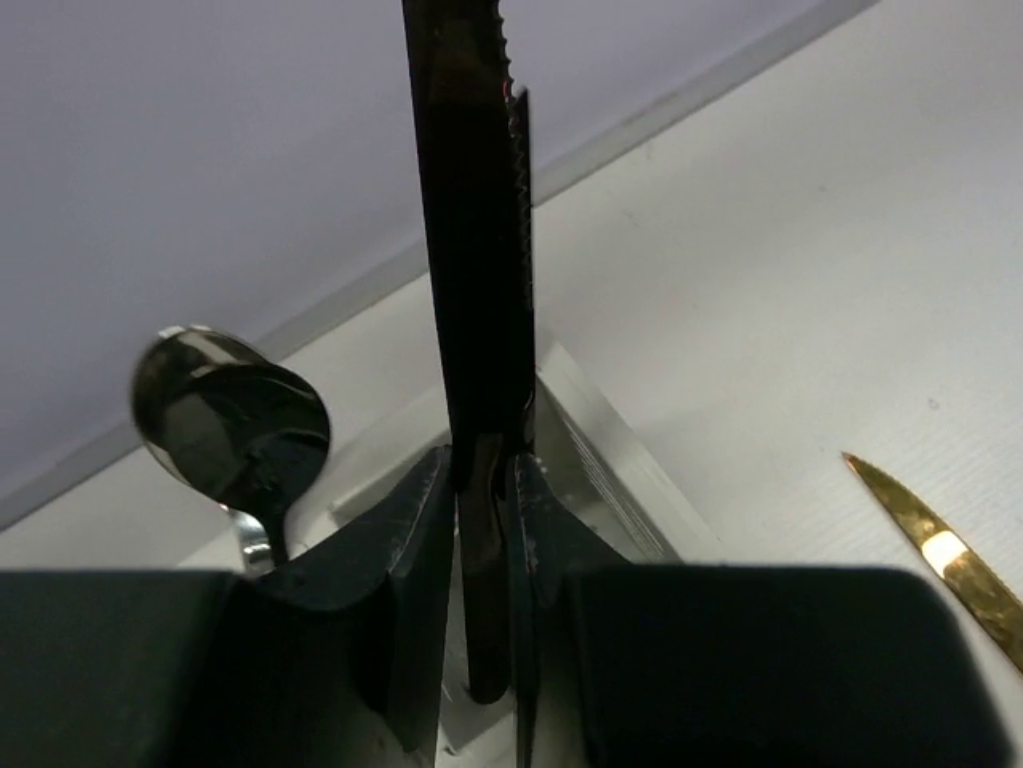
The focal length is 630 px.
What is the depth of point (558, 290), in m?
0.351
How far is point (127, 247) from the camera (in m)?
0.314
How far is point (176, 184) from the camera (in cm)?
30.1
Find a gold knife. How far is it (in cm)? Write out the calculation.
Position in the image: (964, 567)
Endpoints: (929, 565), (959, 539)
Size in the image = √((959 − 929)² + (565 − 539)²) = 40 px
Physical size ≈ 1.7 cm
Depth = focal length × physical size / size in the image = 630 × 1.7 / 40 = 26.8 cm
